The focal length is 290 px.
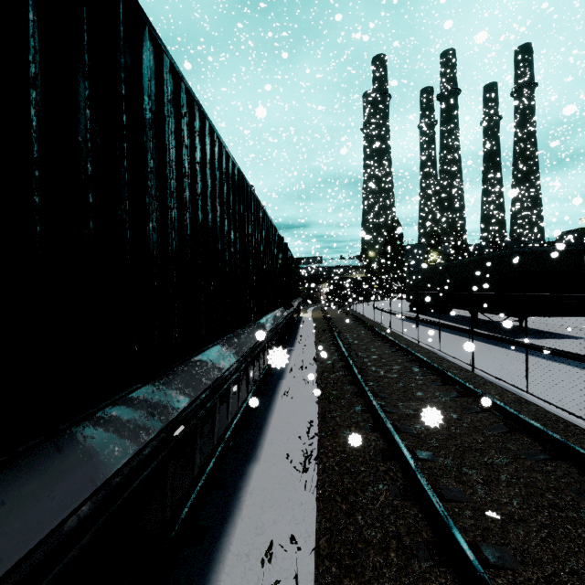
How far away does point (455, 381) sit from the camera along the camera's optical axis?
253 inches

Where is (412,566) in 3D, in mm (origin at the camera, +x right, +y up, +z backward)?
(961, -2188, -2338)

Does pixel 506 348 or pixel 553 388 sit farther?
pixel 506 348

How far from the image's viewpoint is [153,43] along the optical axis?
2086 millimetres

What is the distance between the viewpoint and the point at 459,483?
10.9 ft

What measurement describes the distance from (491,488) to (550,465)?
1.04m

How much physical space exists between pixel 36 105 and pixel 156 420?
1.57 meters

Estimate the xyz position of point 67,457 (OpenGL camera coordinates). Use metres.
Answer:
(-0.87, -0.64, -1.13)

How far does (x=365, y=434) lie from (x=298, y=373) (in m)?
3.53

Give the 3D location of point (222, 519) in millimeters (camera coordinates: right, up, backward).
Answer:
(-679, -2207, -2842)

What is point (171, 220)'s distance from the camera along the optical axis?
7.29ft

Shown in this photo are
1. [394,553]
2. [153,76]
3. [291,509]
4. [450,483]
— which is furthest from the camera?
[450,483]

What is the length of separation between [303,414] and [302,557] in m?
2.85

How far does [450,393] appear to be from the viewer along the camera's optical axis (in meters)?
6.02

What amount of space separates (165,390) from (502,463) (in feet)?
13.7

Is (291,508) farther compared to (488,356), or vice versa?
(488,356)

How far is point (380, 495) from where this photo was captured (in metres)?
3.15

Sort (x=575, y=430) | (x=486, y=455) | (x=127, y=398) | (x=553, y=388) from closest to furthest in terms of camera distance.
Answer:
1. (x=127, y=398)
2. (x=486, y=455)
3. (x=575, y=430)
4. (x=553, y=388)

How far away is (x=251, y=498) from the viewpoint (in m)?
3.14

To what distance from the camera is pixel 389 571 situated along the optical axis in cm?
233

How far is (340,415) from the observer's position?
5.24 meters

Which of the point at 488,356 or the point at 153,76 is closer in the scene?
the point at 153,76

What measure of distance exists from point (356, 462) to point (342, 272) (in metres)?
66.3
